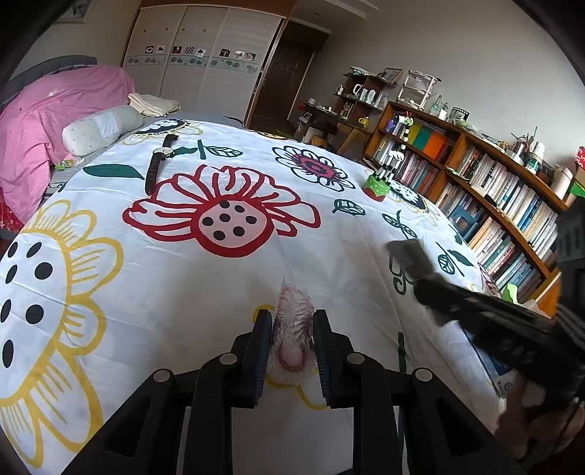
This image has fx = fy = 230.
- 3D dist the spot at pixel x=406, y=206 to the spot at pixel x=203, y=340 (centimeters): 44.0
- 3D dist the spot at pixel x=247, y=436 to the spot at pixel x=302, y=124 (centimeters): 318.6
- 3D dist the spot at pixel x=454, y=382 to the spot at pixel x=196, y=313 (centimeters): 23.5
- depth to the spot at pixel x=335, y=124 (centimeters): 156.8
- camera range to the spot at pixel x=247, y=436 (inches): 3.5
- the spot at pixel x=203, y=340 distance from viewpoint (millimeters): 120
